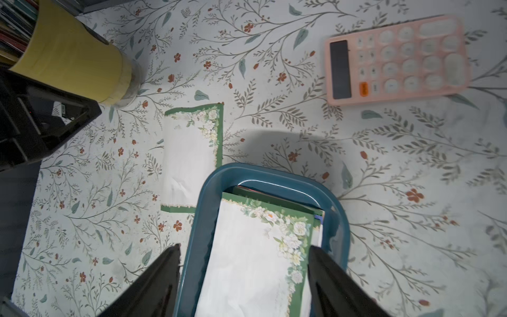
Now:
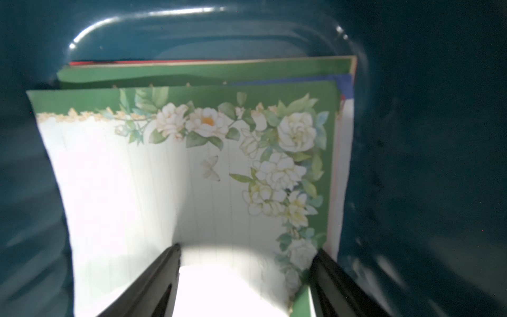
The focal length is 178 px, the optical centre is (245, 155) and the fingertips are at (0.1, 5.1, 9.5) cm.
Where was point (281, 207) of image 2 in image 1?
[290, 255]
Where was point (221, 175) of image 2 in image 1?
[270, 236]
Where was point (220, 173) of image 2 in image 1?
[270, 235]
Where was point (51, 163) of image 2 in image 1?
[218, 213]
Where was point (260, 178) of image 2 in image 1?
[284, 242]
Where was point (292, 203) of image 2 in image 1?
[295, 254]
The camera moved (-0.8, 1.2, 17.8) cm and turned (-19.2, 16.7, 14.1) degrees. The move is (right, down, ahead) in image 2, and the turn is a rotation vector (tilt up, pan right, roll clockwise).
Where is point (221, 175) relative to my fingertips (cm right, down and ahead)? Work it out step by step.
Match in image 1: (270, 236)
Lens distortion: small, but non-square pixels can throw off triangulation
Estimated depth ≈ 7.6 cm
Right of the camera = (x - centre x) × depth / focal length = (221 - 245) × 7.6 / 178 = -1.0 cm
Down from the camera = (y - centre y) × depth / focal length = (175 - 155) × 7.6 / 178 = 0.9 cm
From the fingertips = (right, down, depth) - fingertips = (-1.0, 0.9, 7.6) - (0.1, 5.1, 9.5) = (-1.1, -4.2, -1.9) cm
Is that point where the fingertips would close? no
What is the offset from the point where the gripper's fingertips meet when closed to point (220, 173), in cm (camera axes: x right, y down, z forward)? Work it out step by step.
Match in image 1: (270, 235)
Lens distortion: small, but non-square pixels can throw off triangulation
Estimated depth ≈ 7.6 cm
Right of the camera = (x - centre x) × depth / focal length = (220 - 245) × 7.6 / 178 = -1.1 cm
Down from the camera = (y - centre y) × depth / focal length = (173 - 155) × 7.6 / 178 = 0.8 cm
From the fingertips = (right, down, depth) - fingertips = (-1.1, 0.8, 7.6) - (0.1, 5.1, 9.5) = (-1.2, -4.3, -1.9) cm
Is that point where the fingertips would close? no
